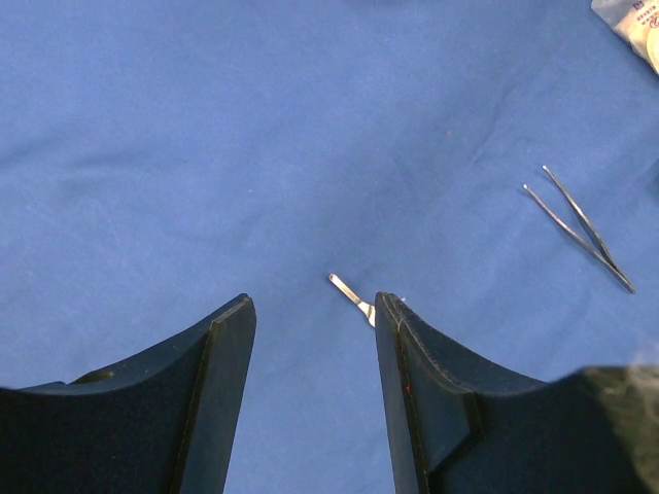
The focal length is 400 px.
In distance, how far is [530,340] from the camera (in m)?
0.24

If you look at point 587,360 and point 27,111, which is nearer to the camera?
point 27,111

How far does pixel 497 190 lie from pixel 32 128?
0.26m

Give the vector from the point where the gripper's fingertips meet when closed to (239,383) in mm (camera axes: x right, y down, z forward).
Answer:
(-21, 21, -29)

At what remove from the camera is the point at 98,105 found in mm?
221

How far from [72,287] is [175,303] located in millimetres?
60

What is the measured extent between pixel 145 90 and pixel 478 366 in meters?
0.22

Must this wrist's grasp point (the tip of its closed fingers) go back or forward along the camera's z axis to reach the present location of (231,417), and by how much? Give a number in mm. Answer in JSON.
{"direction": "back", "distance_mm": 38}

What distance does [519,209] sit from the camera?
23.0 cm

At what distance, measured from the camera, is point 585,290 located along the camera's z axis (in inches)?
9.39

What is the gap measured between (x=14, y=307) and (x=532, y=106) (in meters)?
0.32

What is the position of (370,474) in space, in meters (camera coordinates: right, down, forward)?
(0.022, 0.135, 0.243)

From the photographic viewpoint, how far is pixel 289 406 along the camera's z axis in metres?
0.24

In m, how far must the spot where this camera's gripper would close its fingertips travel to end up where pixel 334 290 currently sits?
0.08

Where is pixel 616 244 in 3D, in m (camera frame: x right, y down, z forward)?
(0.167, -0.005, 0.236)

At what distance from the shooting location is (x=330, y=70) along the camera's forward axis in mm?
222

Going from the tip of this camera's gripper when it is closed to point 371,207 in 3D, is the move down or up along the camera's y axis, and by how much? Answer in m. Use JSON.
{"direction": "up", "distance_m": 0.044}

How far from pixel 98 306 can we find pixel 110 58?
13.9cm

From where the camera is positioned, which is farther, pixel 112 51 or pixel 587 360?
pixel 587 360

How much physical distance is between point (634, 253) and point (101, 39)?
0.33m

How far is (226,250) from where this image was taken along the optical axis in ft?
0.75

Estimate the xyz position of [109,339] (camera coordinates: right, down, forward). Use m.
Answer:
(-0.130, 0.050, 0.232)

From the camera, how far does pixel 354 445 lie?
0.789 feet

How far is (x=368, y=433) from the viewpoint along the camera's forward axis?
0.24 metres
